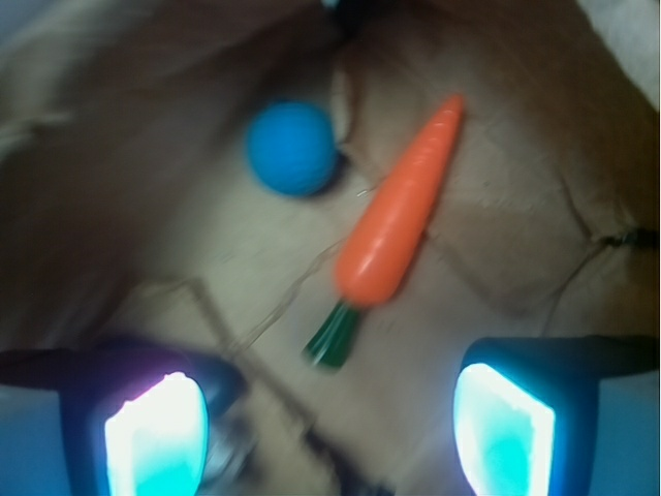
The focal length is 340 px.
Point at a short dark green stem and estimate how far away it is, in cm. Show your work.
Position in the image: (334, 336)
Edge pixels: (316, 365), (358, 309)
Size in pixels = √((358 - 316)² + (365 - 309)²) = 70 px
Actual size ≈ 3.1 cm
Depth = focal length · actual size / size in pixels = 340 · 3.1 / 70 = 15.1 cm
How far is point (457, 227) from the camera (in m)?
0.150
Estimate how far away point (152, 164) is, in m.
0.149
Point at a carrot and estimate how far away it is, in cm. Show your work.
Position in the image: (399, 221)
Edge pixels: (322, 361), (458, 96)
Size in pixels = √((458 - 322)² + (361 - 96)²) = 298 px
Actual size ≈ 12.5 cm
Depth = focal length · actual size / size in pixels = 340 · 12.5 / 298 = 14.3 cm
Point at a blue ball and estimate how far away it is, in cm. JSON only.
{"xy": [292, 148], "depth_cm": 12.8}
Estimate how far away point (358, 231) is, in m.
0.143
